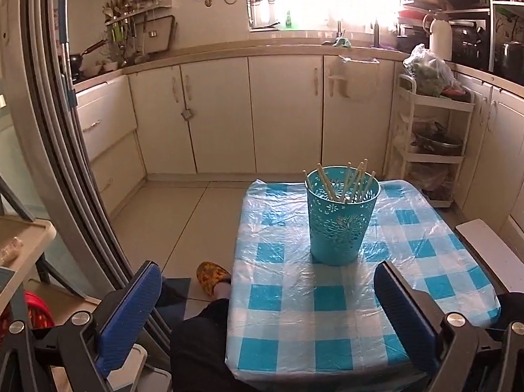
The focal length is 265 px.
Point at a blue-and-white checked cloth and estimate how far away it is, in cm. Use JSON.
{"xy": [310, 318], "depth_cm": 38.8}
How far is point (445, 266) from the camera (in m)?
0.43
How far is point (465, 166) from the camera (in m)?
1.05
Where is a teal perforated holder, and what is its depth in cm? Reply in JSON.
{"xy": [338, 216], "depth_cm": 41.2}
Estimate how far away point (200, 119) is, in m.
1.38
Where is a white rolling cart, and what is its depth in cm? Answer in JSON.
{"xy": [431, 151], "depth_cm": 106.2}
